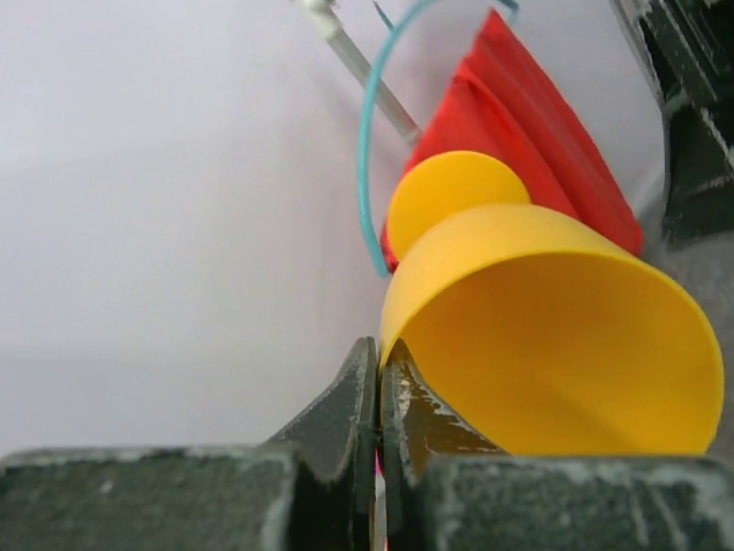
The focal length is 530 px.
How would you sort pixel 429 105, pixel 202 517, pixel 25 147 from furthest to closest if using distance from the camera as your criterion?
1. pixel 429 105
2. pixel 25 147
3. pixel 202 517

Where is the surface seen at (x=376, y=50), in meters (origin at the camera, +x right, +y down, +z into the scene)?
(0.012, -0.267, 0.628)

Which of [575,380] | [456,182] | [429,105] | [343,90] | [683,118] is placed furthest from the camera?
[429,105]

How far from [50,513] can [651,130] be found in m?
0.96

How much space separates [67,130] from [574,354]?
55.7 centimetres

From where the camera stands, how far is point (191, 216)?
0.60 m

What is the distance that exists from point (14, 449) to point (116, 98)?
1.349ft

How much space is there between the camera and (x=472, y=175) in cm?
26.0

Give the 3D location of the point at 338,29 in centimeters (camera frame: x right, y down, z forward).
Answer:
(-2.7, -23.8, 51.3)

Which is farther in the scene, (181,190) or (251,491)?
(181,190)

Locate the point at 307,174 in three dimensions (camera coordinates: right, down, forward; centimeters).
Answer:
(-7.0, -12.0, 63.3)

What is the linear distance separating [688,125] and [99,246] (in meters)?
0.56

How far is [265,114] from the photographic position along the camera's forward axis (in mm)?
602

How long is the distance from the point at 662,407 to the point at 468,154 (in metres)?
0.15

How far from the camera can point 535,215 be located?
0.482 ft

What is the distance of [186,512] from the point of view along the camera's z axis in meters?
0.03

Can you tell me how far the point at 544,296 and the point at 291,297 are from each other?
1.685 feet

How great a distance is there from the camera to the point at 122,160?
56.9cm

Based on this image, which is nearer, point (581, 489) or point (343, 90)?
point (581, 489)

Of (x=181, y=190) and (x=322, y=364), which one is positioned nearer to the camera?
(x=181, y=190)

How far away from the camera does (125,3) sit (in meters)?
0.54

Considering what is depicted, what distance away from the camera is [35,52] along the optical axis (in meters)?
0.52

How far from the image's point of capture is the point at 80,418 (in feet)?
2.05
